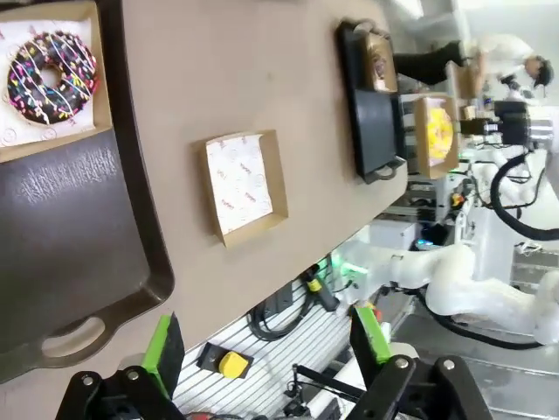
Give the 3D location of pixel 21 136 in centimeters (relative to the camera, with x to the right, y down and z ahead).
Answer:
(-24.7, -7.9, 23.3)

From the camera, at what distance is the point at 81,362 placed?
0.274 metres

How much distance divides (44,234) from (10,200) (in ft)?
0.170

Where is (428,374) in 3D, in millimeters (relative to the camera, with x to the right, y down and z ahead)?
(51, 52, 87)

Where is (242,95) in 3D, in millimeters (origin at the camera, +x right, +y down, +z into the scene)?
(-48, -184, 459)

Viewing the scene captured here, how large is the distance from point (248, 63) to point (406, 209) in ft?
7.683

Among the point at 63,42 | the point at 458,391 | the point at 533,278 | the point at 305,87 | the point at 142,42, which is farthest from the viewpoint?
the point at 533,278

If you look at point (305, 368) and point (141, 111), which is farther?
point (305, 368)

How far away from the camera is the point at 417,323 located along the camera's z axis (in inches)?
148.17

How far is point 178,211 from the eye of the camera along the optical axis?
0.397 metres

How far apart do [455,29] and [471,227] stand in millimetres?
2304

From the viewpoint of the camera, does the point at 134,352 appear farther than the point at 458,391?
Yes

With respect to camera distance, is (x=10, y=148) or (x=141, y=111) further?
(x=141, y=111)

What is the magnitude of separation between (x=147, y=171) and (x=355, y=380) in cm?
105.6

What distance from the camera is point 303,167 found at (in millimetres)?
584

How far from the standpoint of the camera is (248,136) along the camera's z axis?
1.502 feet

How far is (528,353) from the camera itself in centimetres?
257.3

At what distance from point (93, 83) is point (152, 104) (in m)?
0.099

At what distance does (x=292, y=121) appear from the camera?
551 millimetres

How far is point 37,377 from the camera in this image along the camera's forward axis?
257 mm

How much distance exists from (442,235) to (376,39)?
7.510ft

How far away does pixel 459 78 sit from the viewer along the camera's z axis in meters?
1.864

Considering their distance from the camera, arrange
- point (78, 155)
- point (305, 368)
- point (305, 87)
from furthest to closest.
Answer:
1. point (305, 368)
2. point (305, 87)
3. point (78, 155)
